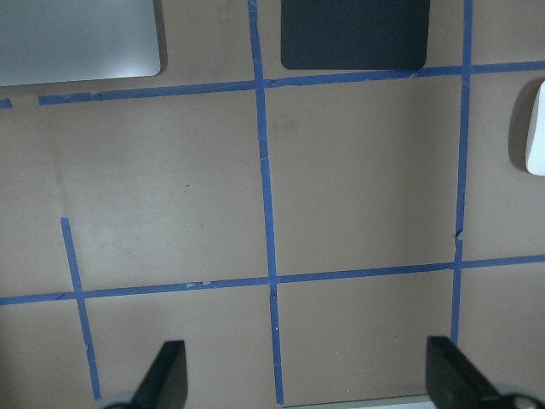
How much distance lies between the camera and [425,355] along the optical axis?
1.768ft

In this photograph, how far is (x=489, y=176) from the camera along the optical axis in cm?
48.3

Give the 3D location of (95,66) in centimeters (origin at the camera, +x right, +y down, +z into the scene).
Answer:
(-19.5, -15.1, 43.2)

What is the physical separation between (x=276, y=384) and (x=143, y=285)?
22.5 centimetres

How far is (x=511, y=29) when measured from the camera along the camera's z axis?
0.445 m

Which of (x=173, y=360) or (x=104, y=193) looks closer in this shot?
(x=173, y=360)

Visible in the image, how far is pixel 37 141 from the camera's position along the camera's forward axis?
1.500ft

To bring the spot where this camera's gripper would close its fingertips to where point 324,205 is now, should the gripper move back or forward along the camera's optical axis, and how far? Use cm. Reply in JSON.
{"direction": "forward", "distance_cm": 32.5}

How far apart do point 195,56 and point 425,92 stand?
0.265 meters

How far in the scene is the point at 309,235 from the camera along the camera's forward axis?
49.4 centimetres

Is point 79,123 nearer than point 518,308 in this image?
Yes

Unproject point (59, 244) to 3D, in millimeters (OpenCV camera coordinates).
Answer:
(-264, 50, 486)

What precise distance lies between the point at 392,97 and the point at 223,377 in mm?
420

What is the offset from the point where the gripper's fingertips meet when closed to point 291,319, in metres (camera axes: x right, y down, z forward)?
(0.011, 0.094, 0.360)

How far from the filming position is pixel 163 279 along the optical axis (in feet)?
1.644

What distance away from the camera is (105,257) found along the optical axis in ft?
1.614

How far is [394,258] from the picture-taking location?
504 millimetres

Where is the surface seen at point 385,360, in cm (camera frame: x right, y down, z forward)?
(15.1, 21.1, 53.8)

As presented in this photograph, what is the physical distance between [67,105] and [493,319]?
59.7cm

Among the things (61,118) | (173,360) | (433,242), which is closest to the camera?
(173,360)

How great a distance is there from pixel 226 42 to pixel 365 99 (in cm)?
17.0

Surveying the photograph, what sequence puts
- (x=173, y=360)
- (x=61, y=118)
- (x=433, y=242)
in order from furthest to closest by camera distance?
(x=433, y=242), (x=61, y=118), (x=173, y=360)

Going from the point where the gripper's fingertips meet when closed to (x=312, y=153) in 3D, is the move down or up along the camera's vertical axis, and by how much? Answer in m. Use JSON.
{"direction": "up", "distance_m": 0.118}

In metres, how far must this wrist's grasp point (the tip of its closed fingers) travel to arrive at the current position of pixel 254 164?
0.330

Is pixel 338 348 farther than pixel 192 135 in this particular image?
Yes

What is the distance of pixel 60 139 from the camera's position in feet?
1.501

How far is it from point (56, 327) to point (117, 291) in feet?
0.315
